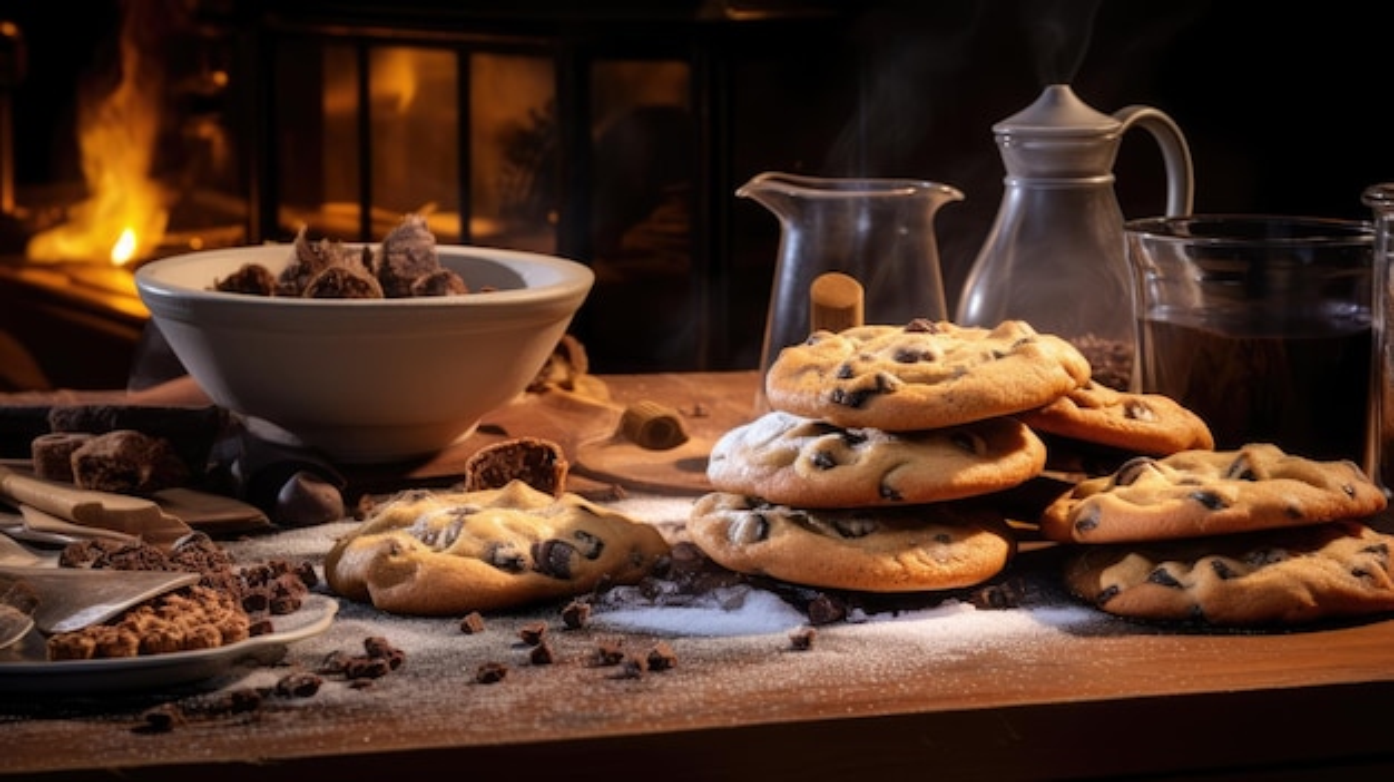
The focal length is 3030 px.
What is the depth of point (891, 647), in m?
0.784
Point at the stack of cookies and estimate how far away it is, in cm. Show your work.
Pixel: (885, 455)
Edge pixels: (698, 544), (1085, 362)
Span in pixels = sqrt((1085 - 698)^2 + (544 - 362)^2) = 428 px
Physical span ≈ 11.6 cm
Distance = focal length * physical span / span in pixels = 3030 * 11.6 / 428 = 82.1 cm
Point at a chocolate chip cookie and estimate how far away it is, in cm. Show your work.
Pixel: (486, 549)
Edge pixels: (326, 562), (660, 540)
Span in pixels = sqrt((660 - 326)^2 + (562 - 540)^2) = 335 px
Physical span ≈ 9.1 cm
Distance = focal length * physical span / span in pixels = 3030 * 9.1 / 335 = 82.3 cm
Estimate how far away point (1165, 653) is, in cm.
77.9
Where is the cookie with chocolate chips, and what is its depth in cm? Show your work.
Pixel: (1210, 497)
Edge pixels: (1045, 511), (1375, 484)
Span in pixels = sqrt((1375 - 1045)^2 + (511 - 484)^2) = 331 px
Physical span ≈ 8.9 cm
Distance = focal length * physical span / span in pixels = 3030 * 8.9 / 331 = 81.5 cm
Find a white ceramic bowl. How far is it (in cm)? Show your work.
Pixel: (364, 348)
Edge pixels: (172, 348), (555, 344)
Span in pixels = sqrt((555 - 172)^2 + (348 - 344)^2) = 383 px
Physical span ≈ 11.9 cm
Distance = focal length * physical span / span in pixels = 3030 * 11.9 / 383 = 94.1 cm
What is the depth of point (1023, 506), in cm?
88.9
